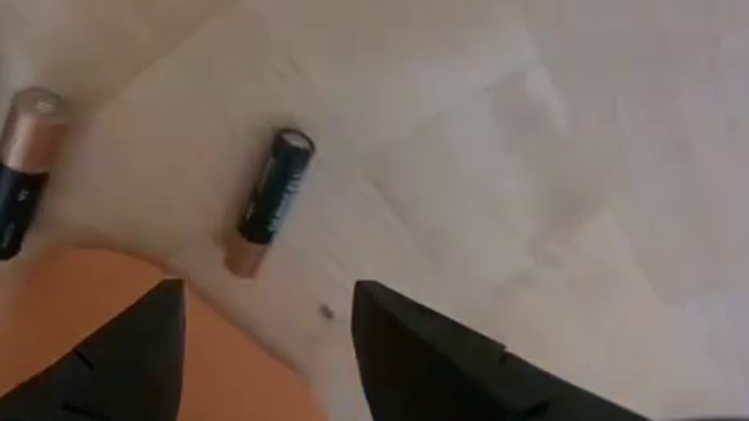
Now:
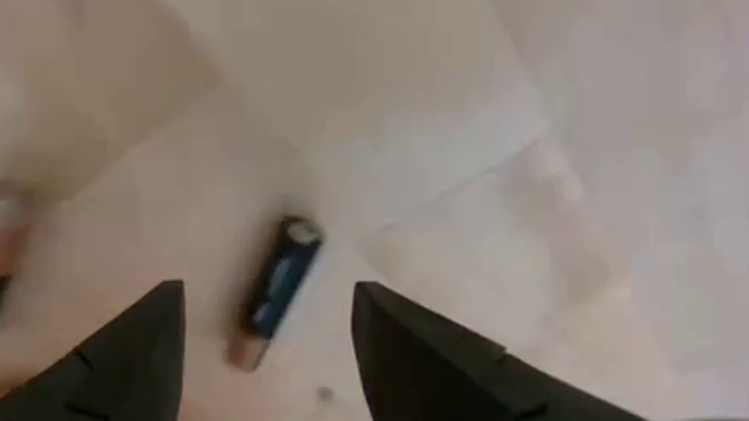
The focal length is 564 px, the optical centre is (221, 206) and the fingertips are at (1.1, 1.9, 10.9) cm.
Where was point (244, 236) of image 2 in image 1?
[246, 146]
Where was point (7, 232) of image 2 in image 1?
[46, 133]
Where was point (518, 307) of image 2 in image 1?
[506, 228]
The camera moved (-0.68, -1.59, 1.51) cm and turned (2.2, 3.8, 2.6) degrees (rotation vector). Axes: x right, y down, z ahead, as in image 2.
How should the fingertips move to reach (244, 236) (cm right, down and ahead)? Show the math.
In image 1: (246, 146)
Lens distortion: small
Without the rotation = (246, 146) rotated by (-2.2, -3.8, -2.6) degrees = (206, 168)
Shift in y = 168 - 236 = -68 px
Pixels from centre = 168 - 206 = -38 px
Depth = (focal length * move down - pixels from centre * move ahead) / shift = (564 * (-1.59) - (-38) * 1.51) / (-68) = (-896.76 - (-57.38)) / (-68) = -839.38 / (-68) = 12.3 cm
Right of the camera = (x - centre x) * depth / focal length = (244 - 221) * 12.3 / 564 = 0.5 cm
Down from the camera = (y - centre y) * depth / focal length = (236 - 206) * 12.3 / 564 = 0.7 cm
From the fingertips = (right, down, depth) - fingertips = (0.5, 0.7, 12.3) - (1.1, 1.9, 10.9) = (-0.6, -1.2, 1.4) cm
Is that point where the fingertips would close? no
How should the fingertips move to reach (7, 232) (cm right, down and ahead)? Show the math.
In image 1: (46, 133)
Lens distortion: small
Without the rotation = (46, 133) rotated by (-2.2, -3.8, -2.6) degrees = (2, 162)
Shift in y = 162 - 232 = -70 px
Pixels from centre = 162 - 206 = -44 px
Depth = (focal length * move down - pixels from centre * move ahead) / shift = (564 * (-1.59) - (-44) * 1.51) / (-70) = (-896.76 - (-66.44)) / (-70) = -830.32 / (-70) = 11.9 cm
Right of the camera = (x - centre x) * depth / focal length = (7 - 221) * 11.9 / 564 = -4.5 cm
Down from the camera = (y - centre y) * depth / focal length = (232 - 206) * 11.9 / 564 = 0.5 cm
From the fingertips = (right, down, depth) - fingertips = (-4.5, 0.5, 11.9) - (1.1, 1.9, 10.9) = (-5.6, -1.4, 1.0) cm
Is that point where the fingertips would close? no
